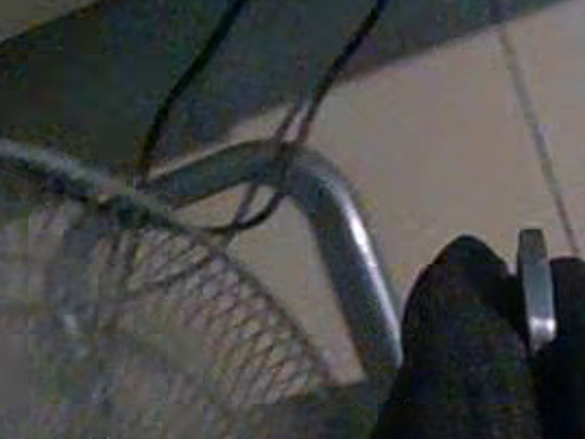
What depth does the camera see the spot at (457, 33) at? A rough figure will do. The spot at (457, 33) appears at a camera distance of 558 mm.
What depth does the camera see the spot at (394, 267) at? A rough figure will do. The spot at (394, 267) appears at a camera distance of 570 mm.
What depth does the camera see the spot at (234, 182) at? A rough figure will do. The spot at (234, 182) appears at a camera distance of 590 mm.
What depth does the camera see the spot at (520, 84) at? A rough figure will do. The spot at (520, 84) appears at a camera distance of 549 mm.
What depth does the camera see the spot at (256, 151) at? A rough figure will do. The spot at (256, 151) appears at a camera distance of 585 mm.
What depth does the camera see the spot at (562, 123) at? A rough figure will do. The spot at (562, 123) appears at a camera distance of 544 mm.
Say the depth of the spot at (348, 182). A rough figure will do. The camera sees the spot at (348, 182) at a depth of 576 mm.
